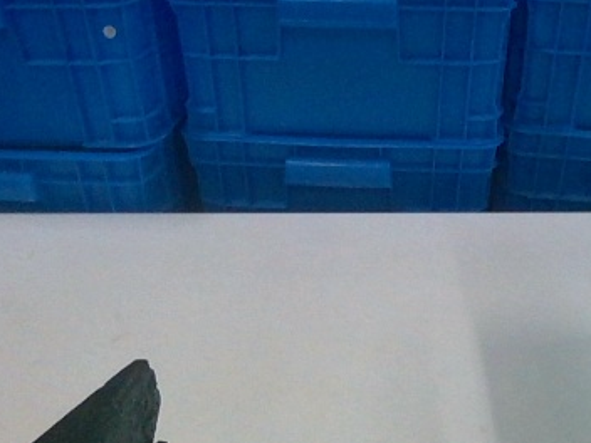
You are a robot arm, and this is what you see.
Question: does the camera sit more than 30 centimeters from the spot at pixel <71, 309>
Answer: Yes

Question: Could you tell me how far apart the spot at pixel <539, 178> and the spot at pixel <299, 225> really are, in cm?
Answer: Roughly 26.3 centimeters.

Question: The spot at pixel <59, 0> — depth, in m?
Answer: About 0.577 meters.

